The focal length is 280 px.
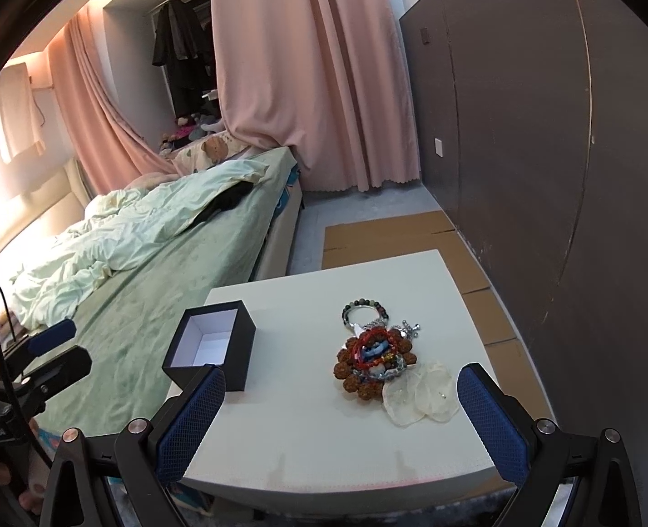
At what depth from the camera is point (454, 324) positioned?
0.33 metres

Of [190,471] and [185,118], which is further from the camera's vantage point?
[185,118]

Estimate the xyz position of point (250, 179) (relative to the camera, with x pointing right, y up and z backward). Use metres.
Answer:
(-0.271, 0.312, -0.976)

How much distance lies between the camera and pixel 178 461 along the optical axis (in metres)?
0.06

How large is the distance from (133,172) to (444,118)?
212.9 cm

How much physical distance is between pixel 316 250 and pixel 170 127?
2.06m

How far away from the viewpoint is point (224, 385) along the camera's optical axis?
0.335ft

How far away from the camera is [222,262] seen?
0.64 metres

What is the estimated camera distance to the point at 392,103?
4.687 feet

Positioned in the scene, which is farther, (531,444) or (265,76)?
(265,76)

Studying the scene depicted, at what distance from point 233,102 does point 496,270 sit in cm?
162.8

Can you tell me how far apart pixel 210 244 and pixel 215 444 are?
1.843ft

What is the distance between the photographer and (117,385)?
36.4 cm

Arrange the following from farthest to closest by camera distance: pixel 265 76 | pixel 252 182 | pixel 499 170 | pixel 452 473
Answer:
pixel 265 76, pixel 252 182, pixel 499 170, pixel 452 473

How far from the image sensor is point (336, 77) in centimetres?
134.6

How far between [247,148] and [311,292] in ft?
5.09

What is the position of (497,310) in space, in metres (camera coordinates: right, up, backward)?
(0.599, -0.151, -0.823)

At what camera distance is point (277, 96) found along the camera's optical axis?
1444mm

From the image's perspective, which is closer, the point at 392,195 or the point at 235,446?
the point at 235,446

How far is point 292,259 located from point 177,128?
2.03 m

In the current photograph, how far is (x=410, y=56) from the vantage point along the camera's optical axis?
4.134 ft

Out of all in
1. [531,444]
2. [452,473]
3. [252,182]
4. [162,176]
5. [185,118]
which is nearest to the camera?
[531,444]

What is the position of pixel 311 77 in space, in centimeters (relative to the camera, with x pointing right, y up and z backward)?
(-8.8, 107.3, -135.3)
